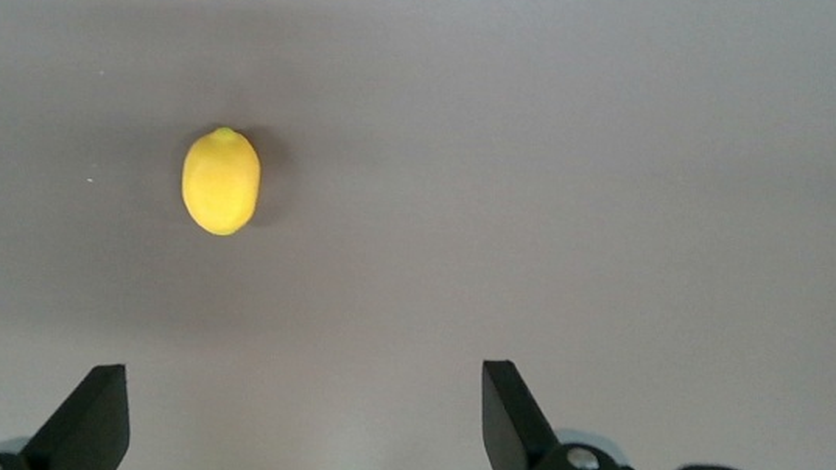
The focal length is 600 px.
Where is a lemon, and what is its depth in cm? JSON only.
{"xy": [221, 173], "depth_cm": 47.8}
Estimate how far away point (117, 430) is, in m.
0.144
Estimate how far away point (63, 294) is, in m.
0.568
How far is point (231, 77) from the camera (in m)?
0.504
